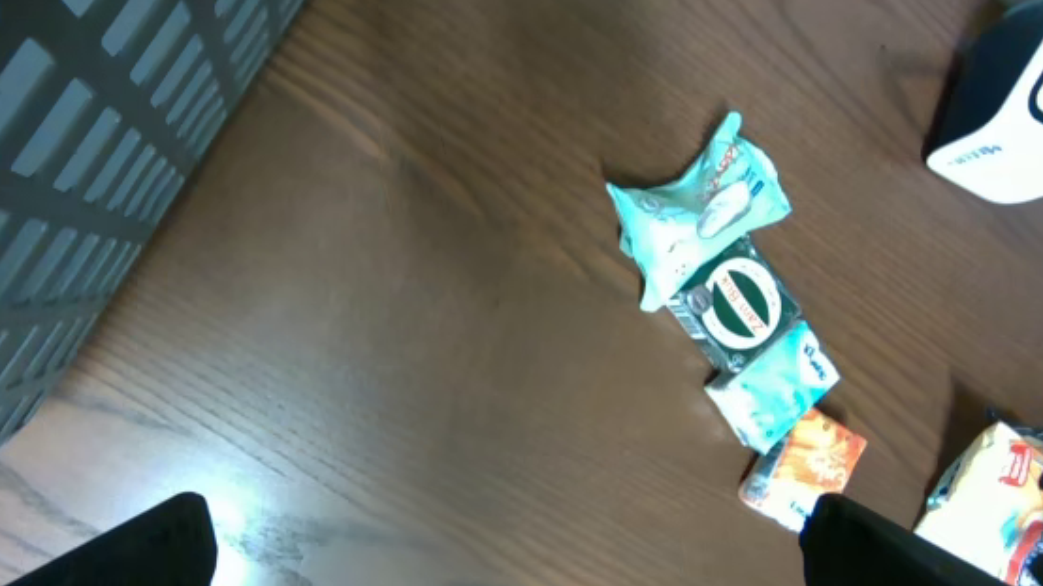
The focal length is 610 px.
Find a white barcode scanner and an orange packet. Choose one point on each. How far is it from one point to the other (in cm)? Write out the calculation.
White barcode scanner: at (1015, 146), depth ~ 39.0 cm
Orange packet: at (806, 466), depth ~ 38.2 cm
Gap across the image ~ 24.7 cm
Depth gap = 39.0 - 38.2 = 0.8 cm
Straight-line distance = sqrt(gap across the image**2 + depth gap**2) = sqrt(24.7**2 + 0.8**2) = 24.7 cm
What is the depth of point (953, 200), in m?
0.445
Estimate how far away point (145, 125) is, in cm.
22.4
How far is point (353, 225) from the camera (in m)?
0.344
